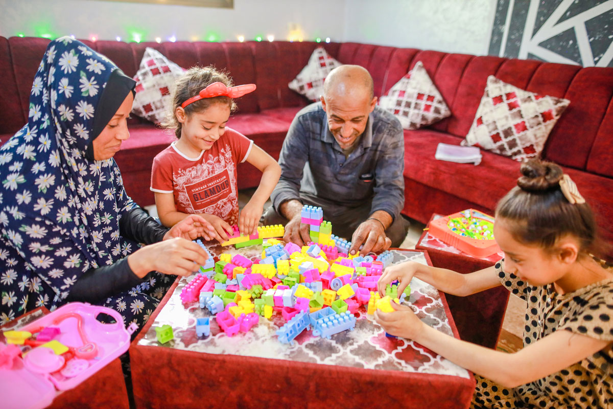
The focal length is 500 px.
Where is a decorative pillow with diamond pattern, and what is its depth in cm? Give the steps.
Location: (514, 120)
Opposite edges: (470, 127), (567, 106)
Apparent size = √((567 - 470)² + (127 - 106)²) = 99 px
True size ≈ 47.0 cm
Depth = focal length × true size / apparent size = 500 × 47.0 / 99 = 237.4 cm
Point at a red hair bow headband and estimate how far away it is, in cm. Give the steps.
Location: (220, 92)
Opposite edges: (181, 104), (255, 86)
Apparent size = √((255 - 181)² + (104 - 86)²) = 76 px
True size ≈ 22.4 cm
Depth = focal length × true size / apparent size = 500 × 22.4 / 76 = 147.4 cm
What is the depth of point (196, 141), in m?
1.528
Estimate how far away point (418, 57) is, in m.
2.982
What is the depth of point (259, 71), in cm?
323.3
